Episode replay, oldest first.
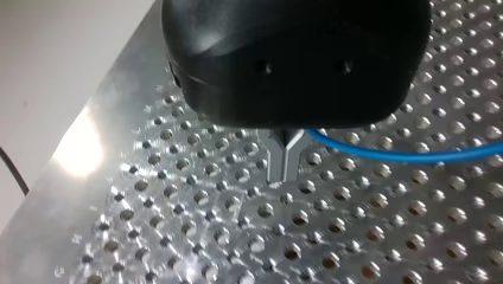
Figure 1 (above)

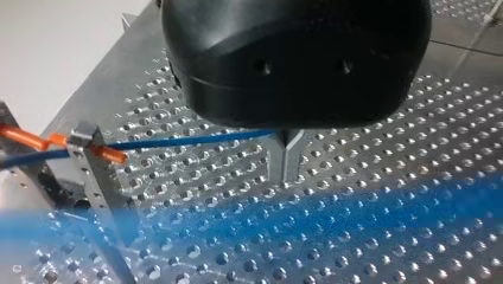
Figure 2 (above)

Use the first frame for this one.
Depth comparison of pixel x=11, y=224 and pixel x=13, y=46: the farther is pixel x=13, y=46.
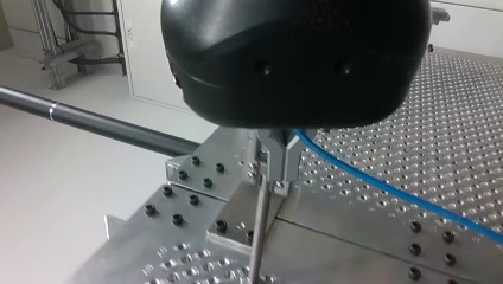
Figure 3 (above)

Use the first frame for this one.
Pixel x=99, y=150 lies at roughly 0.25 m from the camera.
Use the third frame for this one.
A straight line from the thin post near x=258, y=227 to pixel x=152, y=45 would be 1.66 m long.
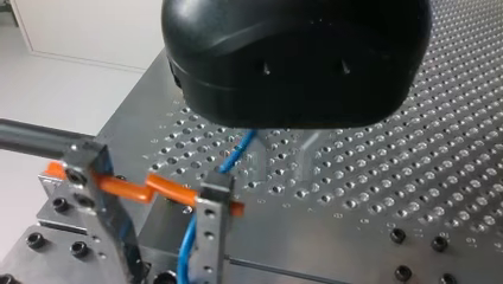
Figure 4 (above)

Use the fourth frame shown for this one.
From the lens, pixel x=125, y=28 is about 1.47 m away.
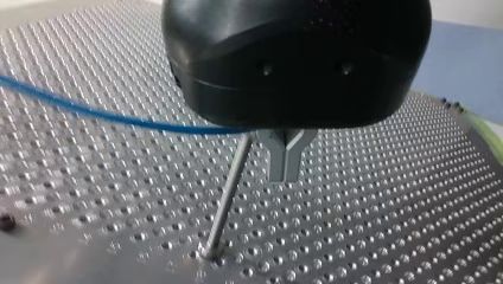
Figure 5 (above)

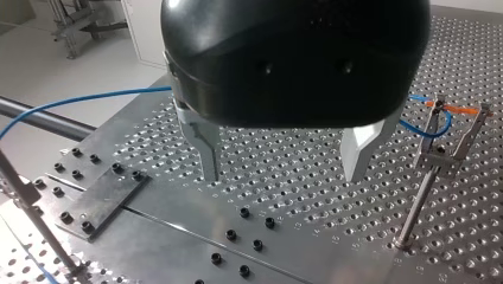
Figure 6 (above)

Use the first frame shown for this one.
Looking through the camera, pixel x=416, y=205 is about 0.20 m away.
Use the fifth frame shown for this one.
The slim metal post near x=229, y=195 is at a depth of 0.23 m.
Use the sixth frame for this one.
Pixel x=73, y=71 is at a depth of 1.99 m.
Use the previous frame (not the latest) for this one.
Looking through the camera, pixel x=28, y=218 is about 0.24 m away.
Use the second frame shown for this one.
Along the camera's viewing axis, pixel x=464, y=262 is 0.26 m out.
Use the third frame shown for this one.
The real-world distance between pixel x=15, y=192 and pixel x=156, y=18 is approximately 0.93 m.
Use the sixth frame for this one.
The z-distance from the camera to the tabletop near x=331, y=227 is 0.37 m.
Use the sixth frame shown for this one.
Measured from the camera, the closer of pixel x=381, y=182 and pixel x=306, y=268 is pixel x=306, y=268.
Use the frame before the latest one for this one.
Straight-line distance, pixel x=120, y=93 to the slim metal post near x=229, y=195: 0.25 m.
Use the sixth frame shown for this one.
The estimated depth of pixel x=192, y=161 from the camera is 0.45 m.
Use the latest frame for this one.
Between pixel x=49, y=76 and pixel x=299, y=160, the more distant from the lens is pixel x=49, y=76.
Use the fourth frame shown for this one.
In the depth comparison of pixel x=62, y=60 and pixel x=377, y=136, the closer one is pixel x=377, y=136.
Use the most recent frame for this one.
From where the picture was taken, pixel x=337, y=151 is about 0.46 m away.
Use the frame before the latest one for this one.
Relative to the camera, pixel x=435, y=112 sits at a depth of 0.70 m.
